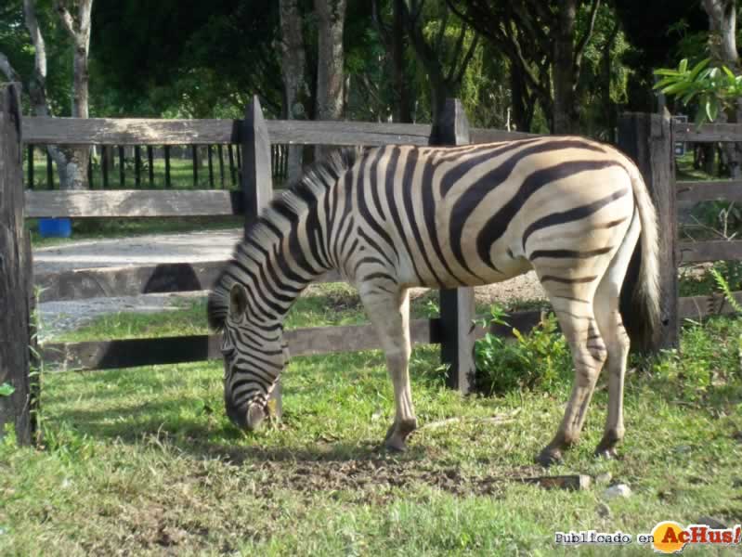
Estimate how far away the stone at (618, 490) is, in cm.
455.1
